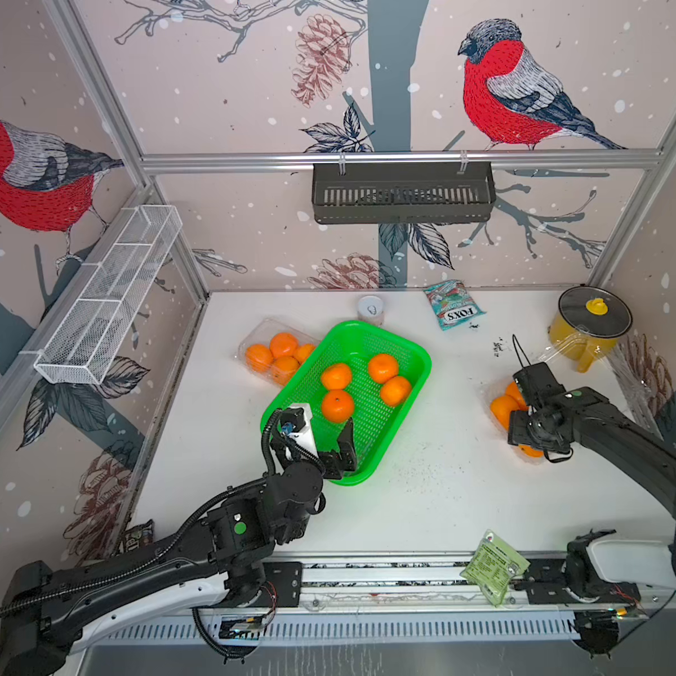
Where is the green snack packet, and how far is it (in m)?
(492, 569), 0.754 m
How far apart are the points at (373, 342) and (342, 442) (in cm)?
40.6
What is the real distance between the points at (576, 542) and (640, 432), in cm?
25.5
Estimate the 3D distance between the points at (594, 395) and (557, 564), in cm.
36.3
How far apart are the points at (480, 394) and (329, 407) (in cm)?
34.6
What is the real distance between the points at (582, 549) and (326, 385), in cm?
59.1
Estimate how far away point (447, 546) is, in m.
0.792
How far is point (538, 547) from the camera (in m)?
0.790
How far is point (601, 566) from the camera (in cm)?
62.4
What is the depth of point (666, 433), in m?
0.974
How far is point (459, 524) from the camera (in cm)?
81.9
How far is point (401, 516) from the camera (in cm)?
83.2
